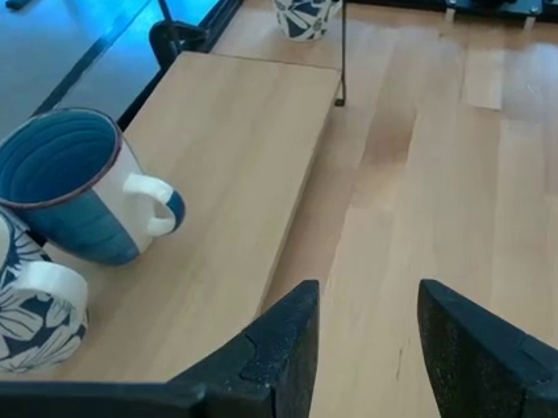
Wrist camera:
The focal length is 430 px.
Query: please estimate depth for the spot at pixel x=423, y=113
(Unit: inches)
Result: Close to 19.0 in.
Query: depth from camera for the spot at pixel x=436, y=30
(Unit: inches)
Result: 22.5 in or so.
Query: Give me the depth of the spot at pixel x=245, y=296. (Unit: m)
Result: I'd estimate 0.331 m.
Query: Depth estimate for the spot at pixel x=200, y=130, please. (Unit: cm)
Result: About 44.1 cm from the camera.
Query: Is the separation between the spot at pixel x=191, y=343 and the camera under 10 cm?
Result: No
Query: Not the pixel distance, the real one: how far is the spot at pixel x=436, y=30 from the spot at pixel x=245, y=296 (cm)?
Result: That's roughly 46.3 cm.
